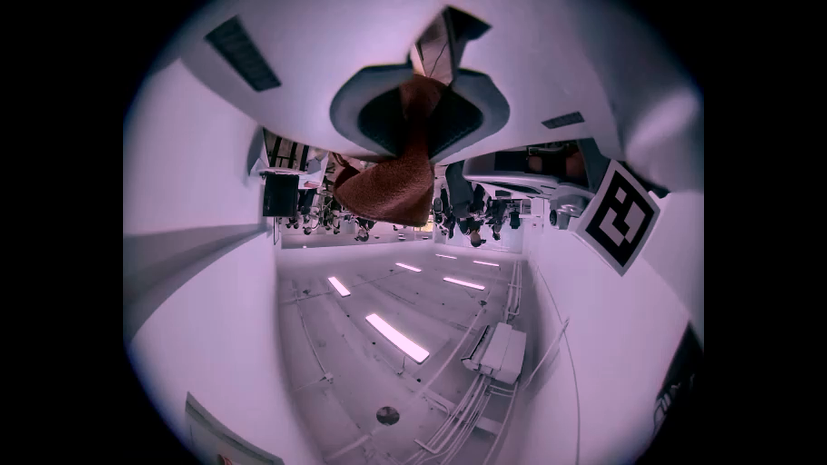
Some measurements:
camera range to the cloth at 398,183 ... 0.09 metres
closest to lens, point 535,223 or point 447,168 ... point 447,168
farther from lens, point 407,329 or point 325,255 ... point 325,255
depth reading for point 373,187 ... 0.09 metres
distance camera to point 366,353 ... 1.73 metres
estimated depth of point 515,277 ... 3.99 metres
